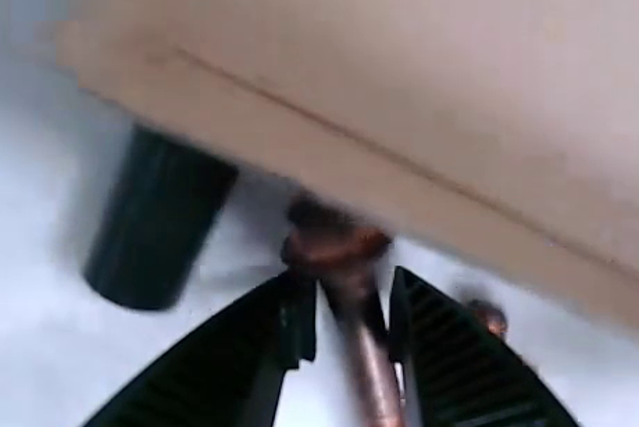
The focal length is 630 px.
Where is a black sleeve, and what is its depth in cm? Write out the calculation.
Location: (157, 220)
Edge pixels: (103, 203), (202, 246)
Apparent size = √((202 − 103)² + (246 − 203)²) = 108 px
Real size ≈ 1.7 cm
Distance from the camera = focal length × real size ÷ apparent size = 630 × 1.7 ÷ 108 = 9.9 cm
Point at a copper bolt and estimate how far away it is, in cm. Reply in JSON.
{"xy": [371, 381], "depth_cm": 12.2}
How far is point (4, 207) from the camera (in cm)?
10.7
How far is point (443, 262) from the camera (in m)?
0.121
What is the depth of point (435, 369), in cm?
9.7
